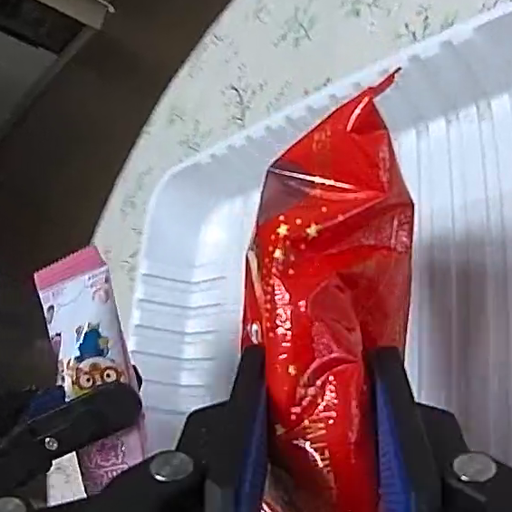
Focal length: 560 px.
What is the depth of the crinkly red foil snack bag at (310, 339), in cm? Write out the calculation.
Real size ≈ 3.6 cm
Edges: (241, 340), (406, 338)
Apparent size = sqrt((406 - 241)^2 + (340 - 338)^2) = 165 px
Depth = focal length * real size / apparent size = 560 * 3.6 / 165 = 12.2 cm
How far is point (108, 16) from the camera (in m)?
2.671
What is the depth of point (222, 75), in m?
0.390
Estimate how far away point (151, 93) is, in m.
1.845
